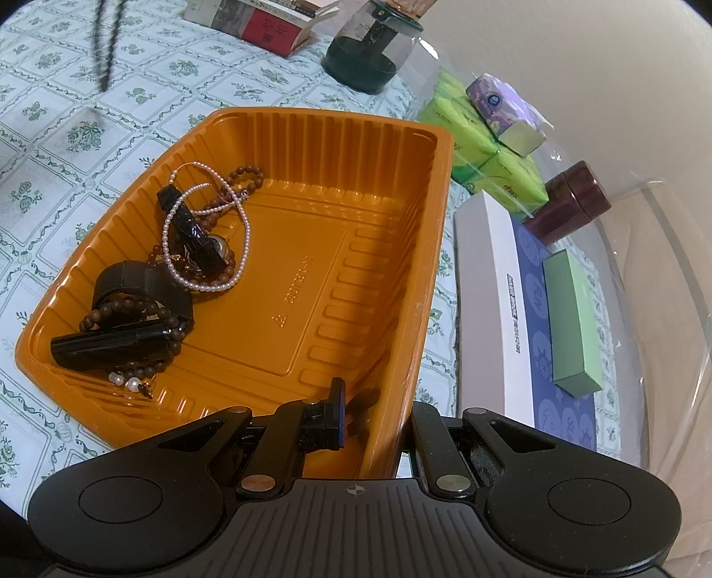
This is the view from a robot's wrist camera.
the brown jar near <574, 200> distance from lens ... 18.8in.
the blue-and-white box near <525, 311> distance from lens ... 13.4in.
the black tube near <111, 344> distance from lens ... 5.6in.
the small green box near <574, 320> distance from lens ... 13.3in.
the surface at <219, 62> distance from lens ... 12.7in.
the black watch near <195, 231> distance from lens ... 6.9in.
